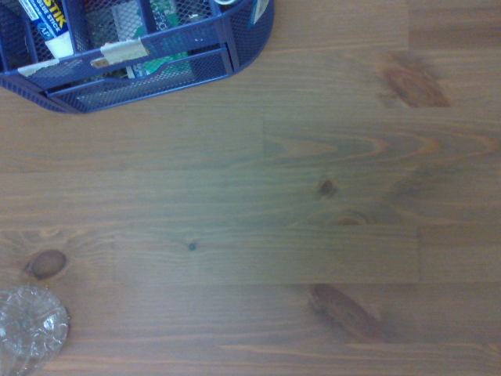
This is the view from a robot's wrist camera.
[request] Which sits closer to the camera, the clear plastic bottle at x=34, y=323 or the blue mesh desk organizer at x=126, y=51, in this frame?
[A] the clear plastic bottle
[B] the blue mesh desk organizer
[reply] [B]
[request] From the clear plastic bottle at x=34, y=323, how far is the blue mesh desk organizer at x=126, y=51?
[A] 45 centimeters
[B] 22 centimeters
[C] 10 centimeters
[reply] [B]
